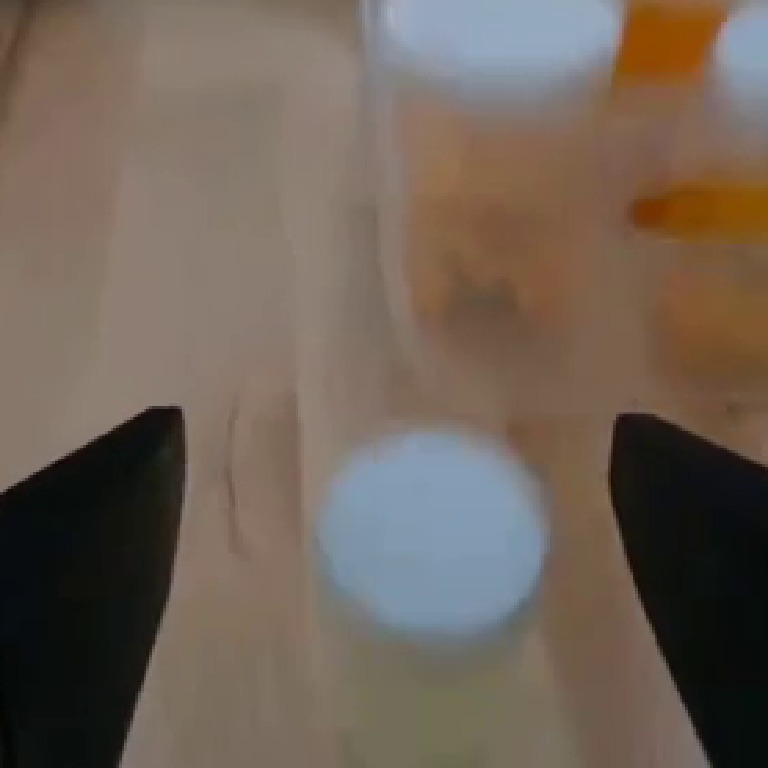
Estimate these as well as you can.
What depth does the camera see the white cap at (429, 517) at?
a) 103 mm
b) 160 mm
a)
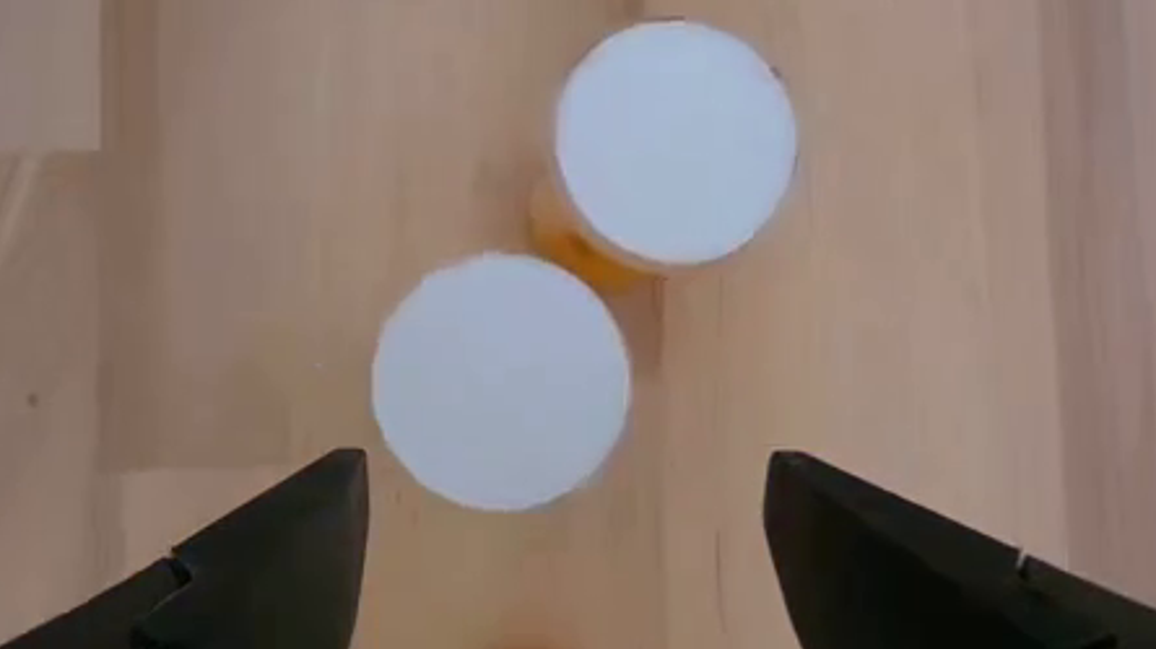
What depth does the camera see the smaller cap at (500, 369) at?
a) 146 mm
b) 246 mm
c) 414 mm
a)
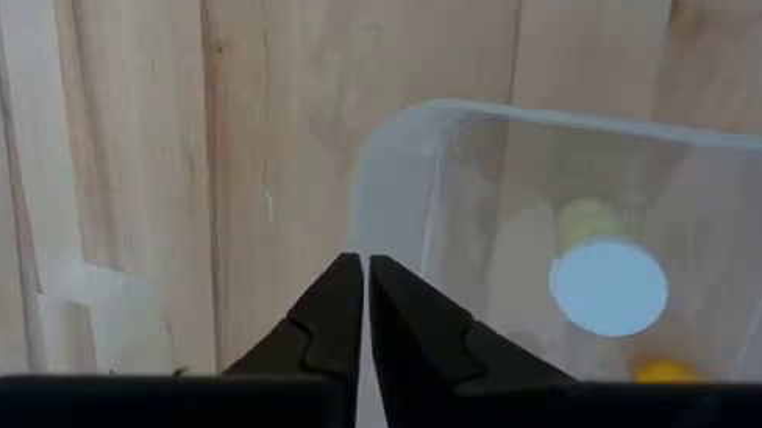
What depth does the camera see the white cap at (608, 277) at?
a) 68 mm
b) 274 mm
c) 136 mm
c)
